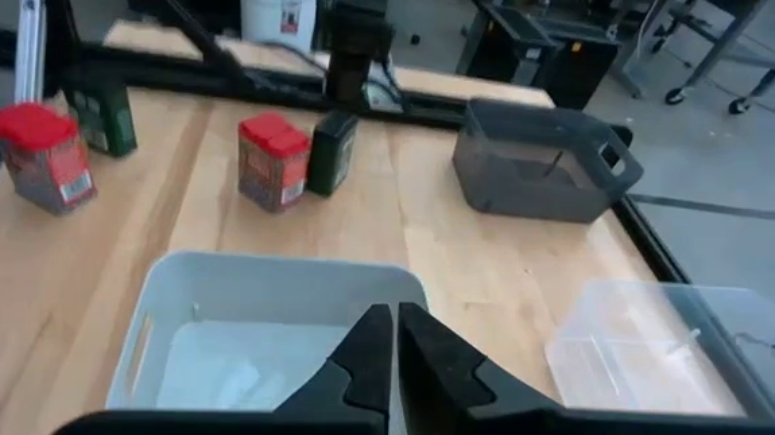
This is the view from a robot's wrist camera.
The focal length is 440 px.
Estimate how much forward motion is left before the fingertips draw even with the red boxy spice located at (274, 143). Reply in plain English. Estimated 0.321 metres.
Does the TCP fall short of the lid located at (26, 123) after 0.4 metres along its heading? Reply YES or NO. NO
Which way, and how far, should the hand shift sideways to be centered on the lid located at (26, 123)? Reply in plain English. Probably 0.285 metres left.
In the photo, does the red boxy spice located at (274, 143) appear to the left of the hand? Reply YES or NO. YES
